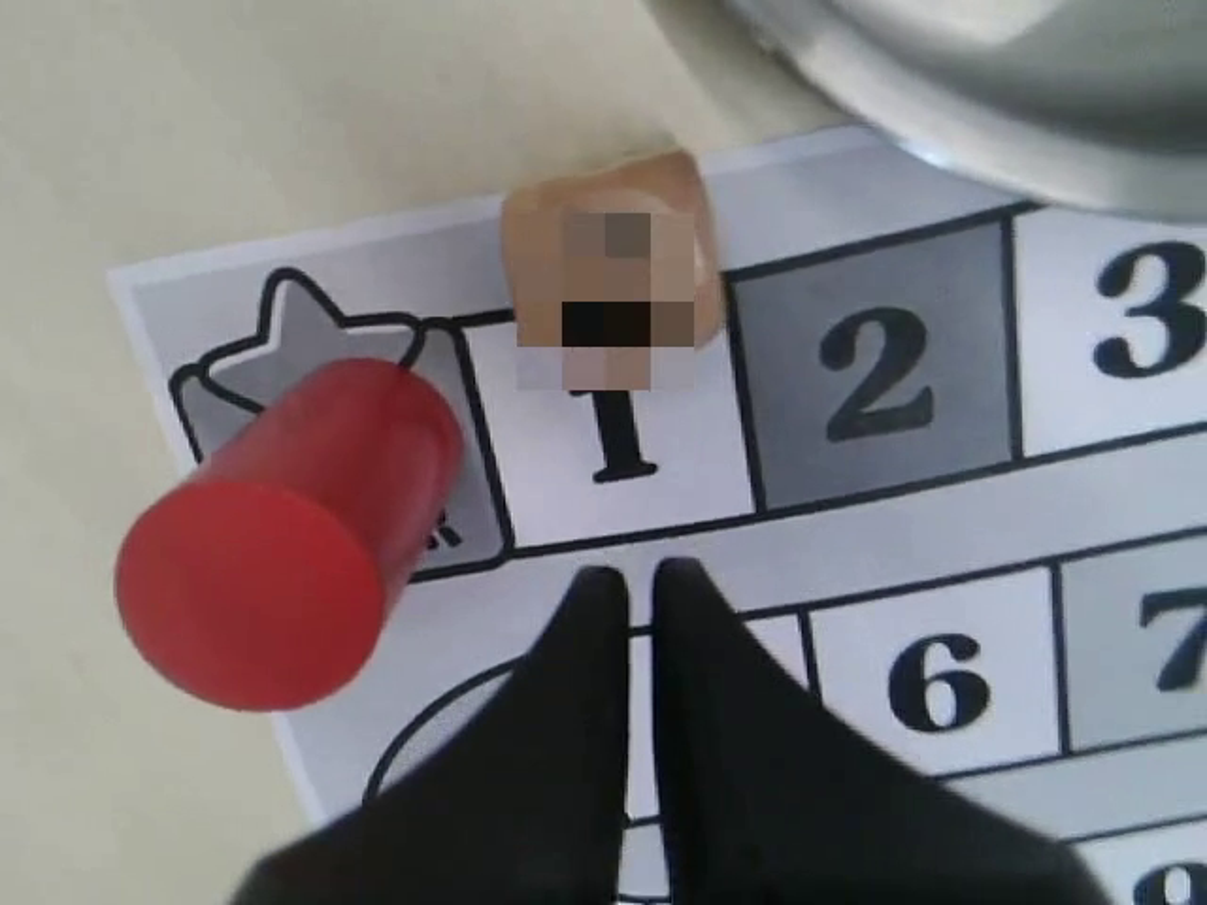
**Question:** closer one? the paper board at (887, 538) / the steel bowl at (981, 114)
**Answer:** The steel bowl, it seems.

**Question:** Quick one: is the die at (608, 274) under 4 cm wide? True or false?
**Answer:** True

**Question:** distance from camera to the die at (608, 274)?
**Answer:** The camera is 127 mm from the die at (608, 274).

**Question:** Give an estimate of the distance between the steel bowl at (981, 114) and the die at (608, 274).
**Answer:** It's about 49 mm.

